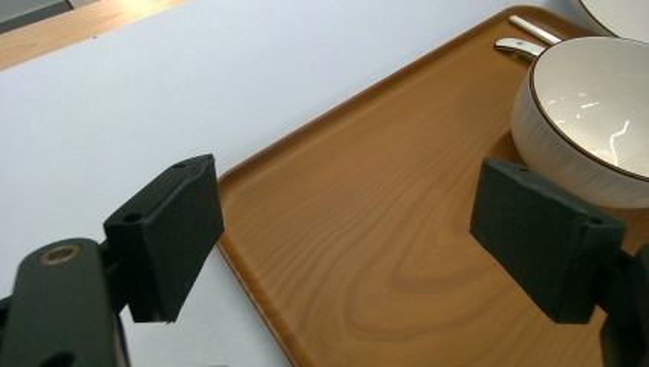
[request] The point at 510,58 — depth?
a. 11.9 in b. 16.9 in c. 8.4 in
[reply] a
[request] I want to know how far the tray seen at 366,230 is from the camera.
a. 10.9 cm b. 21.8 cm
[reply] b
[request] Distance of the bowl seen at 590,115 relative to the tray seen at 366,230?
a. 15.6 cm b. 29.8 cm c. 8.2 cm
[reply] a
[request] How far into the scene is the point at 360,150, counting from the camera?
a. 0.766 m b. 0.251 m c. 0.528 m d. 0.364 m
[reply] b
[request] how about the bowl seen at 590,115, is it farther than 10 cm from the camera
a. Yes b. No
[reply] a
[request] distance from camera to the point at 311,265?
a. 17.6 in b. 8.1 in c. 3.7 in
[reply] b
